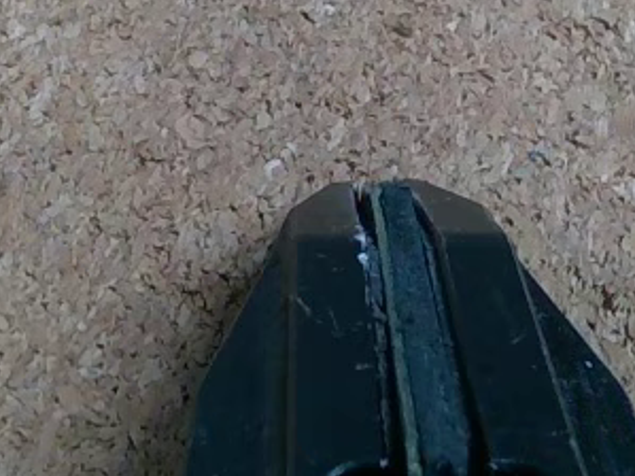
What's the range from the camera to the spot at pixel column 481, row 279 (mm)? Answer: 74 mm
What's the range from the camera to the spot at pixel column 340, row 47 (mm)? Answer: 112 mm
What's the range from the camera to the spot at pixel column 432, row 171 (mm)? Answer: 108 mm
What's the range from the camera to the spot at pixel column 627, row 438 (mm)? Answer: 64 mm
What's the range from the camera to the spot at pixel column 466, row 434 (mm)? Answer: 63 mm
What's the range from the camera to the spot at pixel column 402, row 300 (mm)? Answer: 73 mm
